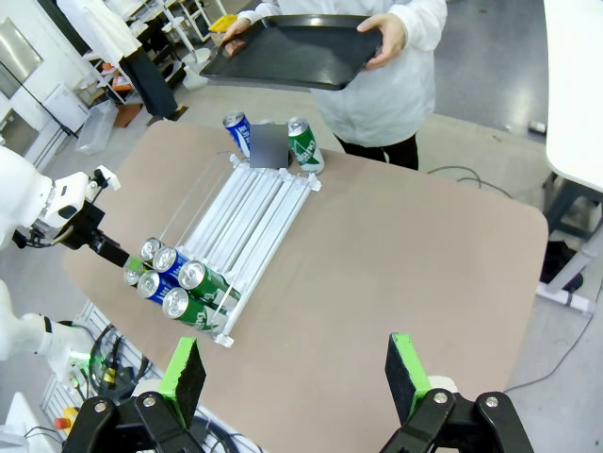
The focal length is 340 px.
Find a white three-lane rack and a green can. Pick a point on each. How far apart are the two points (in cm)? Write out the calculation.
White three-lane rack: pixel (243, 208), depth: about 74.6 cm
Green can: pixel (302, 142), depth: about 64.6 cm
Gap across the image: about 17.7 cm
Depth gap = 74.6 - 64.6 = 10.0 cm
Total distance = sqrt(gap across the image^2 + depth gap^2) = sqrt(17.7^2 + 10.0^2) = 20.3 cm
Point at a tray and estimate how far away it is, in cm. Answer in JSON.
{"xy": [315, 51], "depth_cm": 62.2}
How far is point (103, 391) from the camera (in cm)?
77.6
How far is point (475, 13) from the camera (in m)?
2.206
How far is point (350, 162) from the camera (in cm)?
71.9
